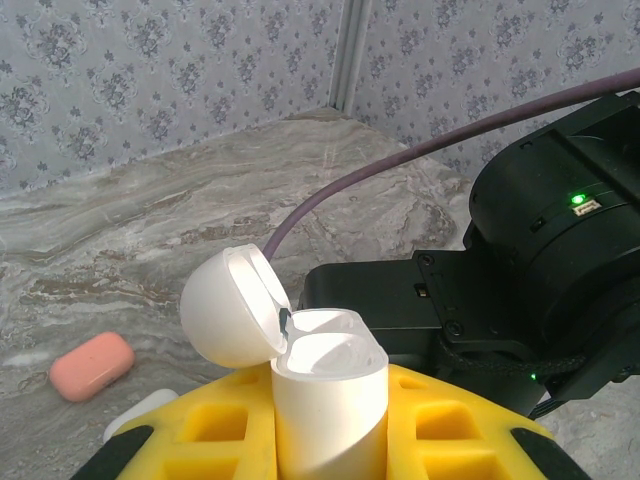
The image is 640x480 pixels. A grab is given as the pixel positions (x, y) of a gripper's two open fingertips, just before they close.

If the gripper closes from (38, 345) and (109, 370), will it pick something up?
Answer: No

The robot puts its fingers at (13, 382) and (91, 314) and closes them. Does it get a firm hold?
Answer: No

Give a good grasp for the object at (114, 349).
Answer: [[49, 403], [133, 339]]

